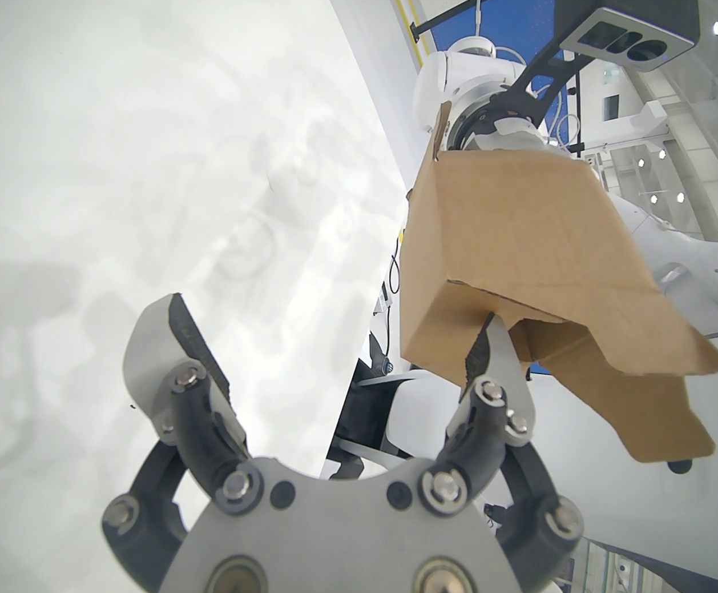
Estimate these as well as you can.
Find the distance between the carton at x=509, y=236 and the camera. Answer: Roughly 4 inches
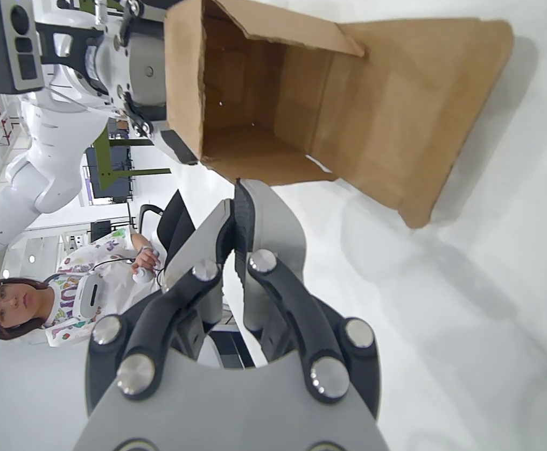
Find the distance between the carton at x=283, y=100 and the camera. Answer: Roughly 7 inches
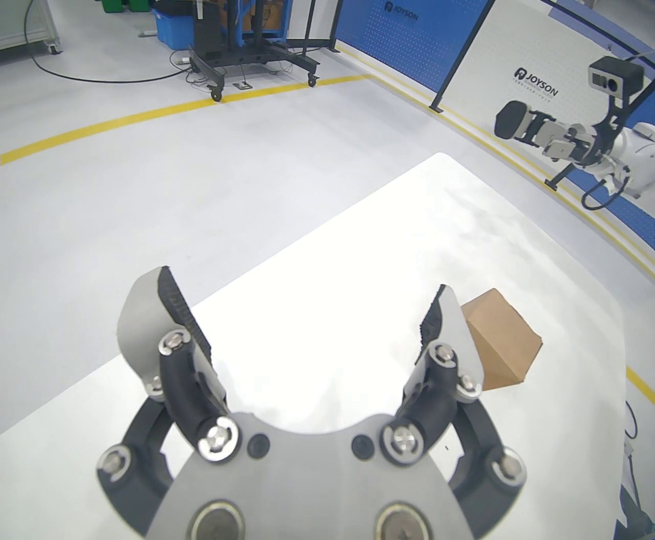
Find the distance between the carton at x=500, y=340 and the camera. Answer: Roughly 10 inches
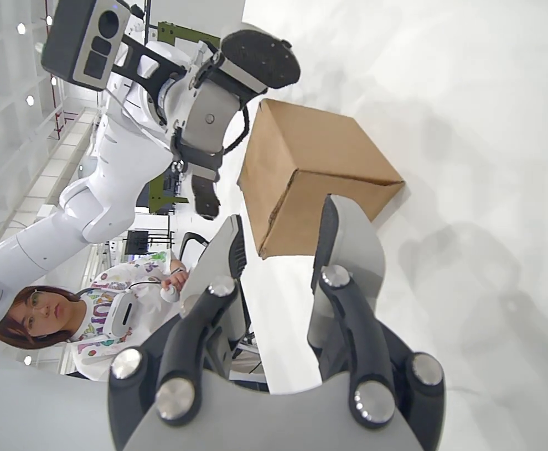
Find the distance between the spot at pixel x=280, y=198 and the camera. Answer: Roughly 6 inches
